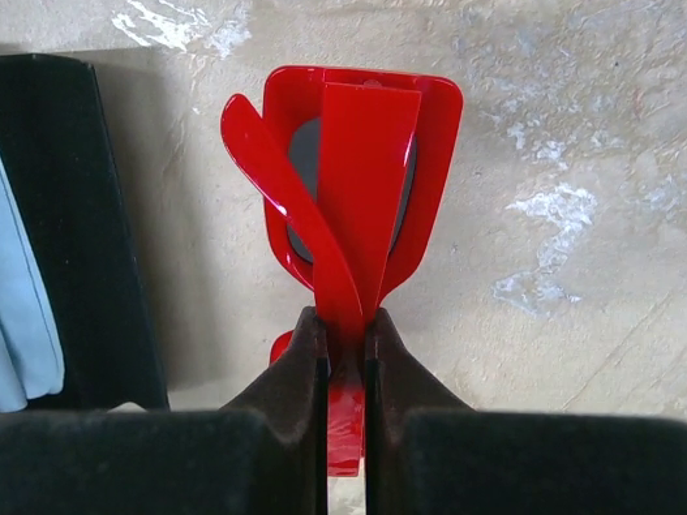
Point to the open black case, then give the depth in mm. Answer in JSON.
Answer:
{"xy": [98, 231], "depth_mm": 187}

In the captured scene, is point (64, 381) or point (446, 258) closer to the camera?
point (446, 258)

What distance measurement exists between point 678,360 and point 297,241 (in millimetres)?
196

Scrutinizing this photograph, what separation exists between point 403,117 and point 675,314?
0.182 meters

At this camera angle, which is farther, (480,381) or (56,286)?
(480,381)

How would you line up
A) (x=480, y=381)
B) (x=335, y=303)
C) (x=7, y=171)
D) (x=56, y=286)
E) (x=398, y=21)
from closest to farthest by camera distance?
1. (x=335, y=303)
2. (x=398, y=21)
3. (x=7, y=171)
4. (x=56, y=286)
5. (x=480, y=381)

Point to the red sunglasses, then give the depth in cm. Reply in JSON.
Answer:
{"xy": [357, 180], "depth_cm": 10.8}

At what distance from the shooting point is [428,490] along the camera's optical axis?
3.2 centimetres

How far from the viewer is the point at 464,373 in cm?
23.5

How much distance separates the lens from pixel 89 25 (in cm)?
17.3

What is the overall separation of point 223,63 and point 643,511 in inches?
7.02

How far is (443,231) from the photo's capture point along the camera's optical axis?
203 mm

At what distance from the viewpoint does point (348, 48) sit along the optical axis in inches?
6.81

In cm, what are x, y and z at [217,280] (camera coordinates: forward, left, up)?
(21.8, 5.3, -1.0)

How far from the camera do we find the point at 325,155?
4.15 inches

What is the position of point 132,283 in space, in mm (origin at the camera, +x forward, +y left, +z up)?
(193, 79, -10)

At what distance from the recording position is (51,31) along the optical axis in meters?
0.174

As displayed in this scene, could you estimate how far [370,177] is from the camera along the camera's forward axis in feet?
0.353

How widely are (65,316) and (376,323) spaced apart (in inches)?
6.23
